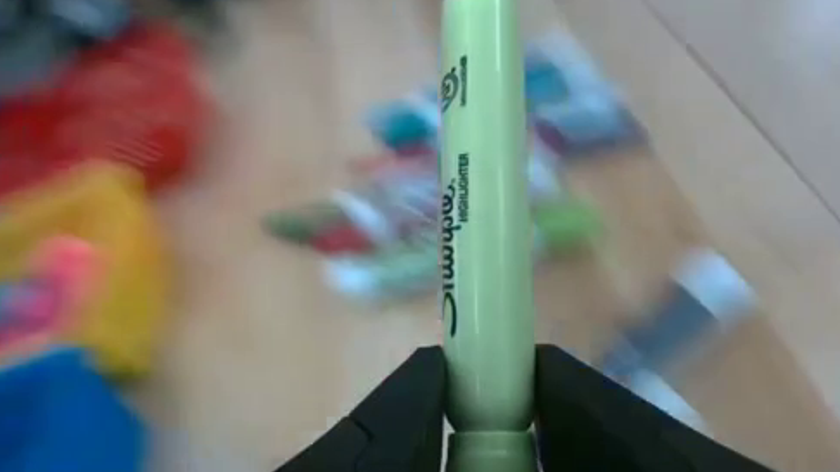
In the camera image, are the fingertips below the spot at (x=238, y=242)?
Yes.
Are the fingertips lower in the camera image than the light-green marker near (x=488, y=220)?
Yes.
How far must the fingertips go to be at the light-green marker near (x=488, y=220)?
3.0 cm from the fingertips.
